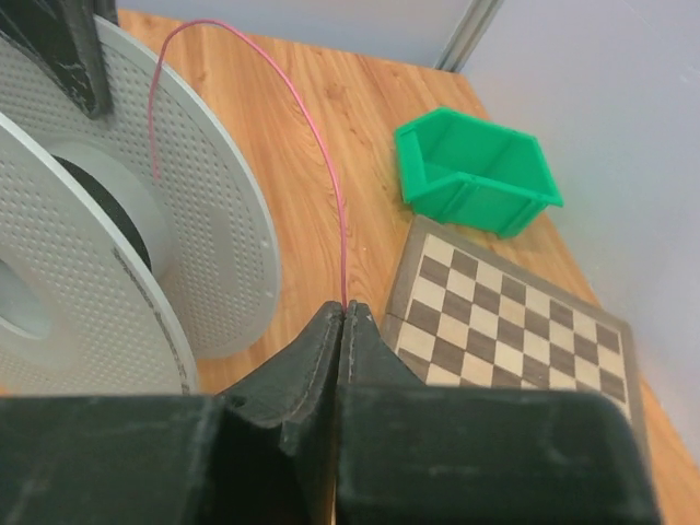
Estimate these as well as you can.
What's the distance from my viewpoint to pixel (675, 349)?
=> 51 centimetres.
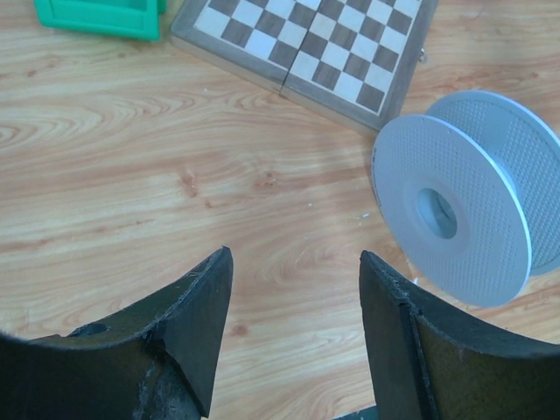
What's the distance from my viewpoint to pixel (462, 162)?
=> 29 centimetres.
